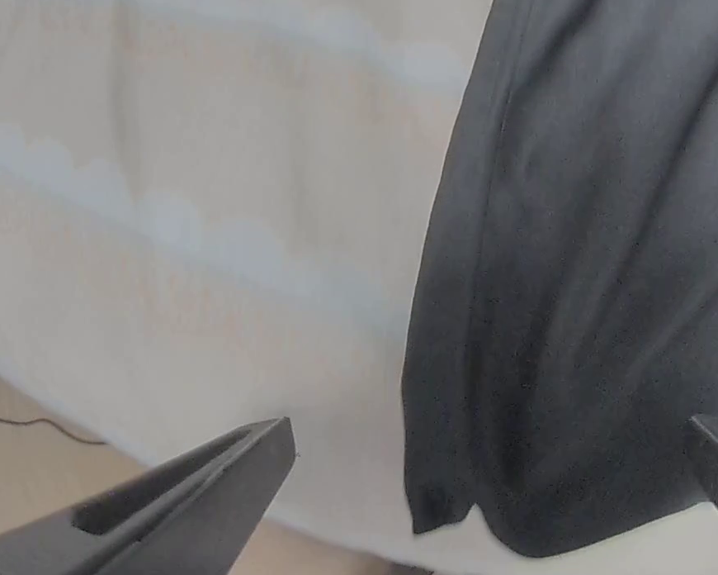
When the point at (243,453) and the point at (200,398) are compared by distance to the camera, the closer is the point at (243,453).
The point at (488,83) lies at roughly 0.117 meters from the camera.
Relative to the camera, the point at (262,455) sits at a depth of 0.098 meters.
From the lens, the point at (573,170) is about 0.108 meters away.
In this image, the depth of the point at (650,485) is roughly 0.097 meters.
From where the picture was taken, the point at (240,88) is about 0.130 meters away.
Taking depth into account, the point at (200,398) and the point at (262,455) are 0.034 meters apart.
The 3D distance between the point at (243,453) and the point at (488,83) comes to 0.118 meters.
